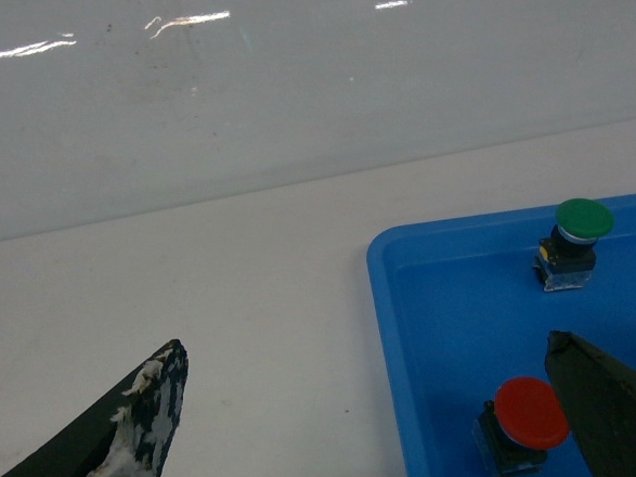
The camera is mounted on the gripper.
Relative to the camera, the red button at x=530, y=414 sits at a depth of 21.8 cm.
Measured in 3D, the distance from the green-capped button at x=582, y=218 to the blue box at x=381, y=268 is 15.0 cm.
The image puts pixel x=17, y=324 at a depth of 40.3 cm.
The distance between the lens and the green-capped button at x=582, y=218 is 30.6 cm.
